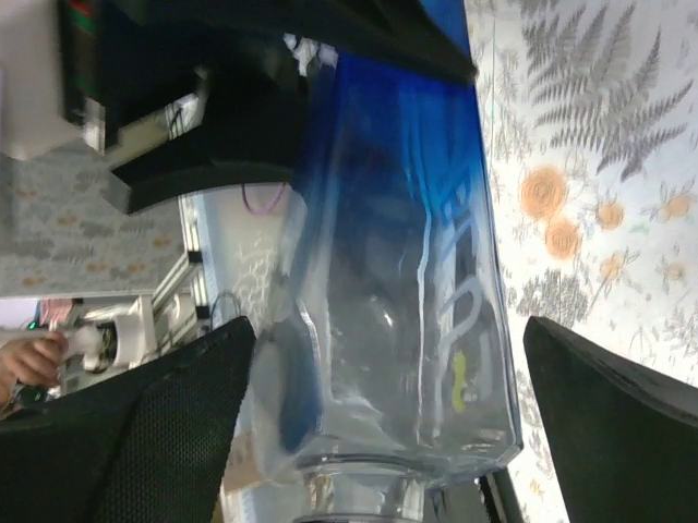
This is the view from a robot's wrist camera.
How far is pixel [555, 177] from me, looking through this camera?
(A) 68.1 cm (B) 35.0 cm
(B) 35.0 cm
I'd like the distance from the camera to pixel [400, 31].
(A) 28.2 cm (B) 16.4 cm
(B) 16.4 cm
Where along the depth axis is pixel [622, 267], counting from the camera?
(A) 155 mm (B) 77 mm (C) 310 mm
(C) 310 mm
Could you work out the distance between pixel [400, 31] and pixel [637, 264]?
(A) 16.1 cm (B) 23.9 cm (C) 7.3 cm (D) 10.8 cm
(B) 23.9 cm
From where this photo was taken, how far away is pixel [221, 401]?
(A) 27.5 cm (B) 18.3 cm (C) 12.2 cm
(C) 12.2 cm
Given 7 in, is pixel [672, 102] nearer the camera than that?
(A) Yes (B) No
(B) No
